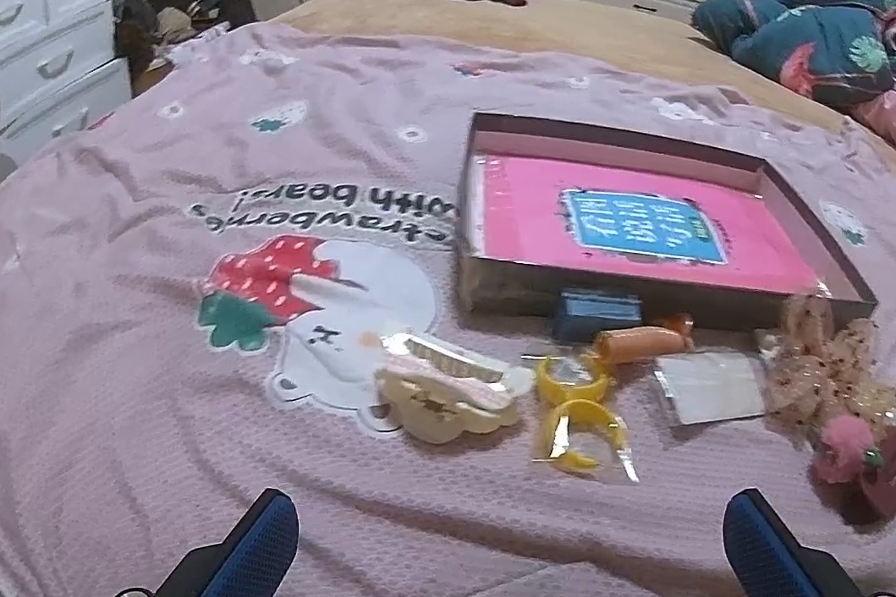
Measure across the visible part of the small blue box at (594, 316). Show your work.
True size ~ 4.9 cm
Edge pixels: (554, 315), (642, 319)
Size in the image = sqrt((642 - 554)**2 + (319 - 315)**2) = 88 px
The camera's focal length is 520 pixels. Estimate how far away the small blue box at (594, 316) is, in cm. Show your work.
Depth = focal length * true size / size in the image = 520 * 4.9 / 88 = 29.0 cm
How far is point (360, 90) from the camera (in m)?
0.519
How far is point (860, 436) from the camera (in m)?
0.225
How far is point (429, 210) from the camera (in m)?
0.371
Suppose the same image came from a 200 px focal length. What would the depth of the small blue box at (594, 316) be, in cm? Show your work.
Depth = focal length * true size / size in the image = 200 * 4.9 / 88 = 11.1 cm
